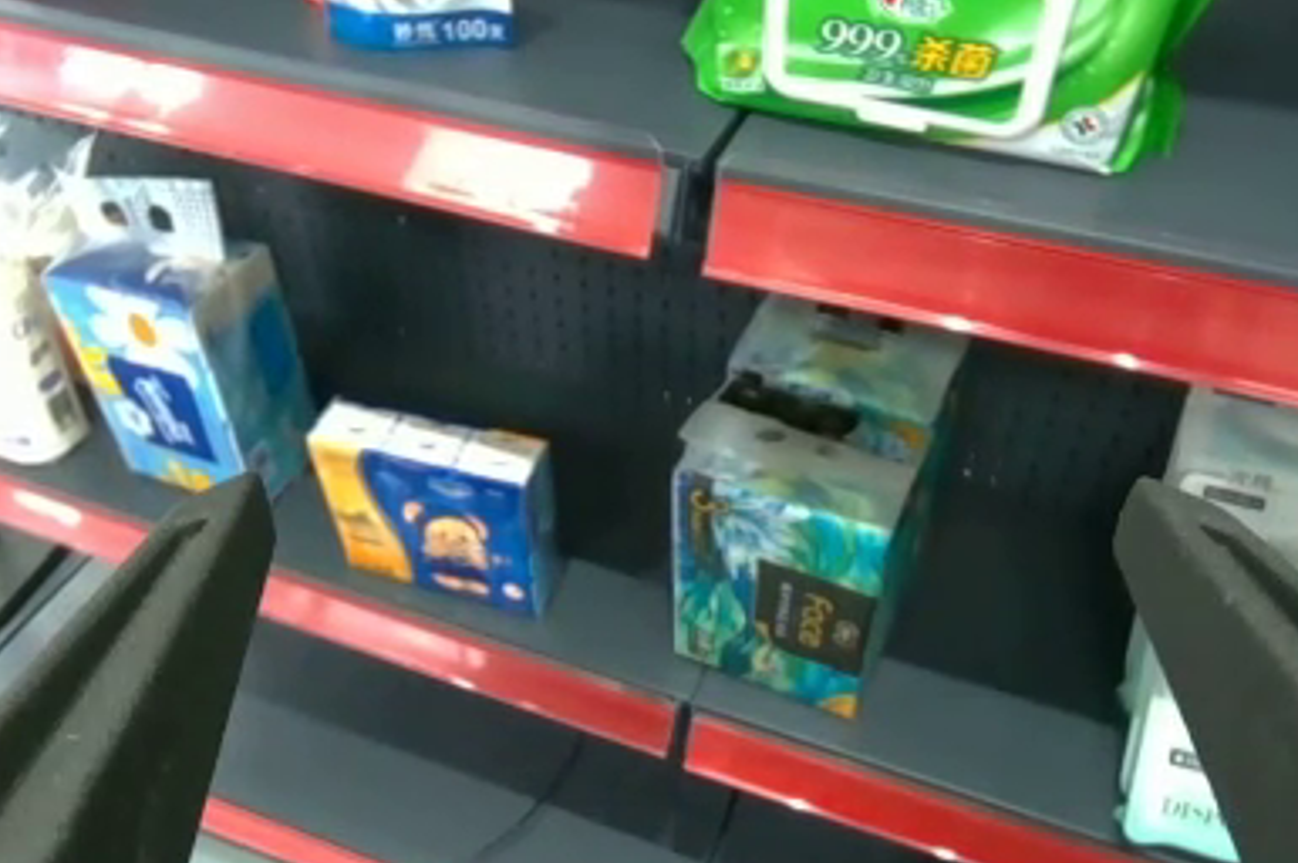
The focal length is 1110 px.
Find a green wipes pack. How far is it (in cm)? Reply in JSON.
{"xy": [982, 42], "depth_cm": 41.6}
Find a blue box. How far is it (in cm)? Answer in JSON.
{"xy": [183, 338], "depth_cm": 73.2}
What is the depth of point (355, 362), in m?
0.956
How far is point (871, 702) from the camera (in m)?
0.737
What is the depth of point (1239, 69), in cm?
50.6
